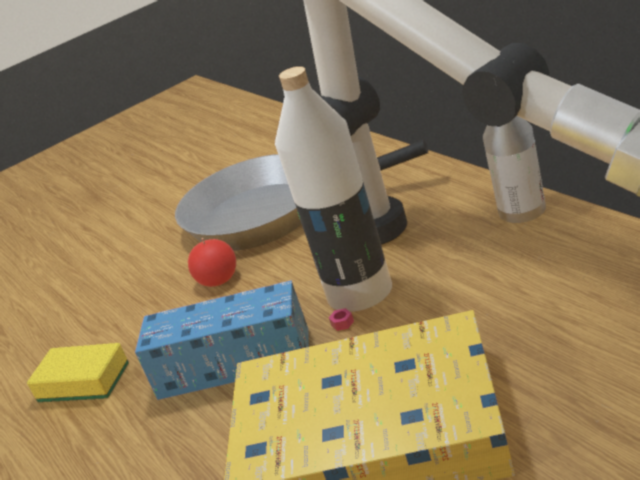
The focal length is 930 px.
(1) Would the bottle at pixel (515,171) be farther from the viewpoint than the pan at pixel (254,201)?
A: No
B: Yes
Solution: A
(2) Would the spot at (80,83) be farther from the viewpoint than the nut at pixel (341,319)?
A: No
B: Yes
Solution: B
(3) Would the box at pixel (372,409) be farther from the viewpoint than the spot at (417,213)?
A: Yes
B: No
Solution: B
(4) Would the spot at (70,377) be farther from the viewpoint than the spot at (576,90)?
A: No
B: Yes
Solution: B
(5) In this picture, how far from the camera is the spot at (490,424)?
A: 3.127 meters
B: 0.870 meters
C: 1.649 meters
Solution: B
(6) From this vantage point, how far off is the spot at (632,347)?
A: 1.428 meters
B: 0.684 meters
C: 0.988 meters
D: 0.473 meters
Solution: C
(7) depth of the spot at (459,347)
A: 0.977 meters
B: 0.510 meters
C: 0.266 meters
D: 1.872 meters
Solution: A
